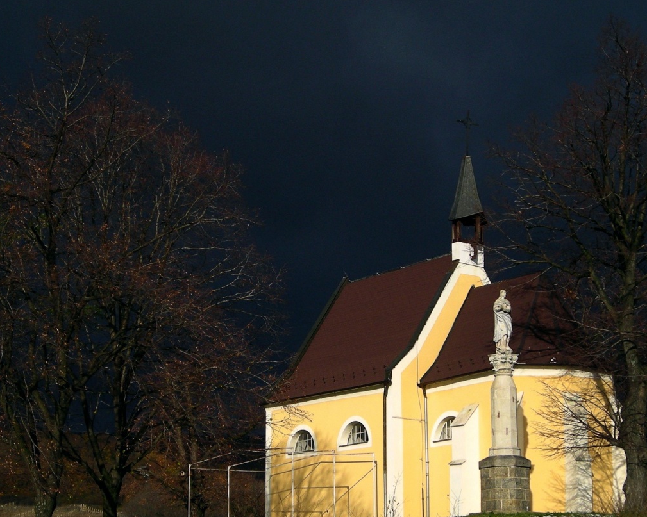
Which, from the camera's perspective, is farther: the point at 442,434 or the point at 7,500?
the point at 7,500

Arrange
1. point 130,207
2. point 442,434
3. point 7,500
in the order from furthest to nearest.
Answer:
1. point 7,500
2. point 442,434
3. point 130,207

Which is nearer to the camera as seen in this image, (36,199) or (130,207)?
(36,199)

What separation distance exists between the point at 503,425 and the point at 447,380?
5865 millimetres

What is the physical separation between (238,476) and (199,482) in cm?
814

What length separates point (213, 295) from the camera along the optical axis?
76.0ft

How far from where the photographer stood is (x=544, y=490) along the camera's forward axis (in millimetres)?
24615

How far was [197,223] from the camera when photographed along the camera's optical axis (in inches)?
919

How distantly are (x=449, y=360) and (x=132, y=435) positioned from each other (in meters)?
10.0

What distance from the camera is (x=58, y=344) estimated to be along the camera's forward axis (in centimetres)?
1923

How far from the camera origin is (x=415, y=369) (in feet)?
93.3

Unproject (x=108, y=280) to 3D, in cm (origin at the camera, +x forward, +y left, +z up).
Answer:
(1980, 435, -44)

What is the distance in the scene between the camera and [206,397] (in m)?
21.1

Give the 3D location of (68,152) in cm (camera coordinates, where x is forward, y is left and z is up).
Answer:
(2145, 556, 231)

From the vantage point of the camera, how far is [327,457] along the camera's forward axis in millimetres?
29493

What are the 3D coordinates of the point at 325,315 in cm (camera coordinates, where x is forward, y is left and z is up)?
(3376, -7, -197)

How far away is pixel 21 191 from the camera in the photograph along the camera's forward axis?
2011cm

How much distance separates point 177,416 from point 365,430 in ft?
31.8

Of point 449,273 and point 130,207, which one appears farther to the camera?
point 449,273

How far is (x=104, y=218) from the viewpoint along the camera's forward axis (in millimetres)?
22893

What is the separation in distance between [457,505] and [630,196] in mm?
8845

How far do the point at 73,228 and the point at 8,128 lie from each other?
2627 millimetres

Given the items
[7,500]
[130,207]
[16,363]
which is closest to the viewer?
[16,363]
